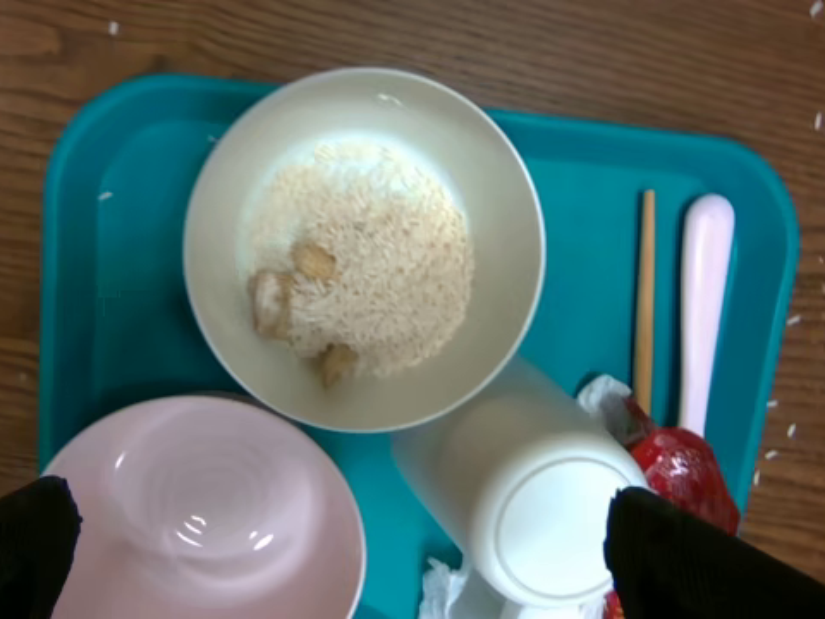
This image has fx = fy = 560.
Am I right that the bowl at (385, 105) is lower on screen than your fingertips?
no
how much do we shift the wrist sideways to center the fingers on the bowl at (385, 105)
right: 0.015 meters
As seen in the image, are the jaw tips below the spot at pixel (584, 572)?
no
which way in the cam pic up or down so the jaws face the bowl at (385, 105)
up
